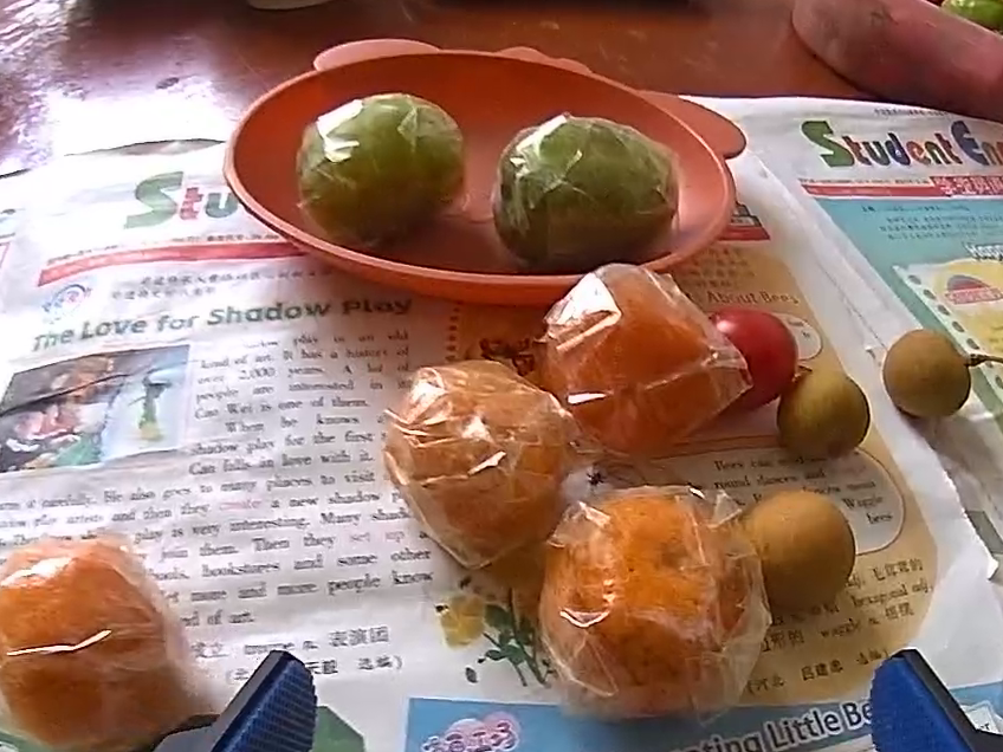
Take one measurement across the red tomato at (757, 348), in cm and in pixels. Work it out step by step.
Real size ≈ 2.4 cm
Edge pixels: (748, 309), (770, 401)
Apparent size = √((770 − 748)² + (401 − 309)²) = 95 px
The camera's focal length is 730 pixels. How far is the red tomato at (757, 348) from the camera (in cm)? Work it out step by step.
Depth = focal length × real size / apparent size = 730 × 2.4 / 95 = 18.4 cm
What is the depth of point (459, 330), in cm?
19.1
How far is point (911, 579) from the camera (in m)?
0.167
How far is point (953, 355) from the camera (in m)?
0.186
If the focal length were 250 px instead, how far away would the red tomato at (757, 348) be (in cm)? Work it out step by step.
Depth = focal length × real size / apparent size = 250 × 2.4 / 95 = 6.3 cm
